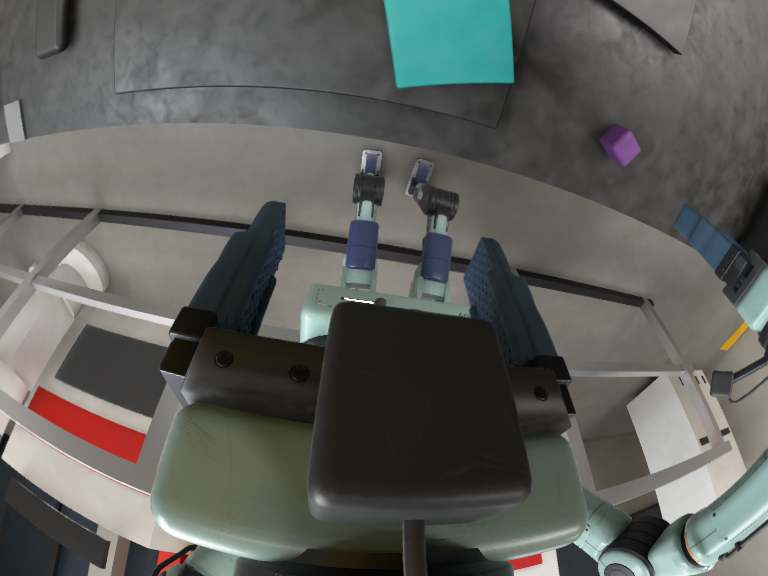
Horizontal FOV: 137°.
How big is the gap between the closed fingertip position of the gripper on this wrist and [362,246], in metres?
0.60

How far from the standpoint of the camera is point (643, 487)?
0.69 metres

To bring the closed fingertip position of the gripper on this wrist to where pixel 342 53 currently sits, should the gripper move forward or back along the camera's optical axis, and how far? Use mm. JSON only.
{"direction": "forward", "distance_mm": 116}

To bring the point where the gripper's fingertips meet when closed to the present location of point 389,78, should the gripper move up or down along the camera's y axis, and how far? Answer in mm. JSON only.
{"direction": "up", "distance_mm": 199}

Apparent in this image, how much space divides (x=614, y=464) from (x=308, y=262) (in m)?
4.44

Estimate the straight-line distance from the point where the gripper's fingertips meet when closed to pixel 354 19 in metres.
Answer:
0.27

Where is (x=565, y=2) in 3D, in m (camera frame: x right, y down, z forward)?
(0.208, -0.327, 0.222)

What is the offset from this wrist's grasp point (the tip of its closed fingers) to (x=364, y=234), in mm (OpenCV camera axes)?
(-45, -104, 596)

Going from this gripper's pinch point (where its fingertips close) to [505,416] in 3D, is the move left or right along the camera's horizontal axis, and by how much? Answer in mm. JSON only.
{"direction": "right", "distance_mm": 20}

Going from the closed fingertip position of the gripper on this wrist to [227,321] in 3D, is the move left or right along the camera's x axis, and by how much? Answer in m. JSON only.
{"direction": "left", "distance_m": 0.045}

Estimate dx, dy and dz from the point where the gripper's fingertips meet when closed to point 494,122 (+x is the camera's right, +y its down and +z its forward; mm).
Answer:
(128, -166, 163)

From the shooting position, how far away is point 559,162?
362 millimetres

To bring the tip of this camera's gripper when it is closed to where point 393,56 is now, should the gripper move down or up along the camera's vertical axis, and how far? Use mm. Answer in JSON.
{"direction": "up", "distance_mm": 213}

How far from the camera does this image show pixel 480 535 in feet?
0.15

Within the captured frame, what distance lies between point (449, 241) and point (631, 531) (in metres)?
0.71

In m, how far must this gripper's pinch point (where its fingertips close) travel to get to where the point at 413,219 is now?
1.21

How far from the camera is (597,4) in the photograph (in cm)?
21.3

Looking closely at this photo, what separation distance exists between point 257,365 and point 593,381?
9.755 ft

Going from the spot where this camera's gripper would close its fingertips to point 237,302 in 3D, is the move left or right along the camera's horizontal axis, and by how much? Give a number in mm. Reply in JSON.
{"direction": "left", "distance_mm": 44}

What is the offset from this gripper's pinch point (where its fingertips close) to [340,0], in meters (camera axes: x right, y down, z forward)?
(-0.043, -0.268, 0.075)
